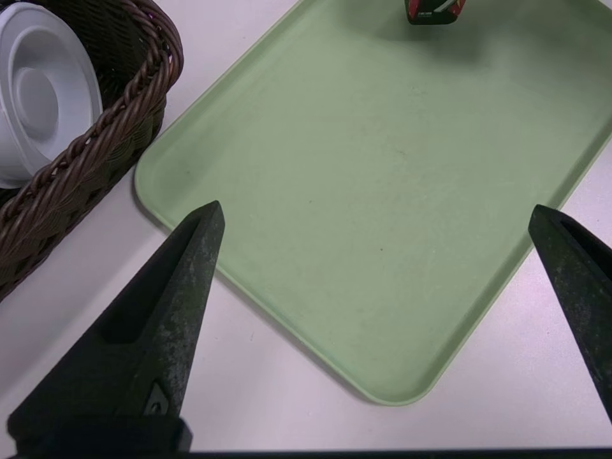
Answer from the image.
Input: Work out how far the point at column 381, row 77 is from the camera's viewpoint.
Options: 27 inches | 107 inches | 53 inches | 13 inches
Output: 13 inches
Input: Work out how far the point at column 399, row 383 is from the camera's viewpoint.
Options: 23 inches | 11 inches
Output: 11 inches
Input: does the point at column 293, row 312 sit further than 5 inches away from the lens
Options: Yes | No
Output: Yes
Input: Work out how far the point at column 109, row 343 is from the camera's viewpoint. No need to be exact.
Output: 3 inches.
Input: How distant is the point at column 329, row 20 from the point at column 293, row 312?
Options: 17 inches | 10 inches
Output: 10 inches
